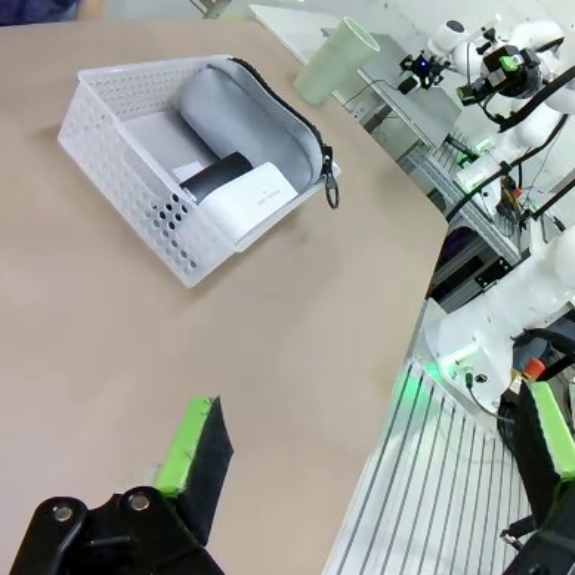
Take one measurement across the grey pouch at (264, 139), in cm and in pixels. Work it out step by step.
Actual size ≈ 25.1 cm
Edges: (195, 74), (335, 206)
Size in pixels = √((335 − 195)² + (206 − 74)²) = 192 px
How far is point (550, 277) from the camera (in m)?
0.869
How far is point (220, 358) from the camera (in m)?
0.445
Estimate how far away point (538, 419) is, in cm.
11.5
